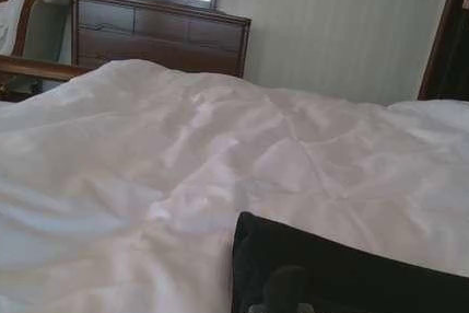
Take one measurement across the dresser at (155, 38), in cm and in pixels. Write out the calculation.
Physical span: about 112.8 cm
Endpoints: (72, 27), (244, 50)
Apparent span = sqrt((244 - 72)^2 + (50 - 27)^2) = 174 px
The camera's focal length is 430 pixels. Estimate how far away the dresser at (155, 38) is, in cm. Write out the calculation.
Distance from the camera = focal length * physical span / apparent span = 430 * 112.8 / 174 = 278.8 cm
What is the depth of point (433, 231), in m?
0.48
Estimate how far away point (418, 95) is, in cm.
369.6
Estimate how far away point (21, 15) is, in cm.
248.4
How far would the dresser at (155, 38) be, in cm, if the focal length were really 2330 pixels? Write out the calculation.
Distance from the camera = focal length * physical span / apparent span = 2330 * 112.8 / 174 = 1510.5 cm
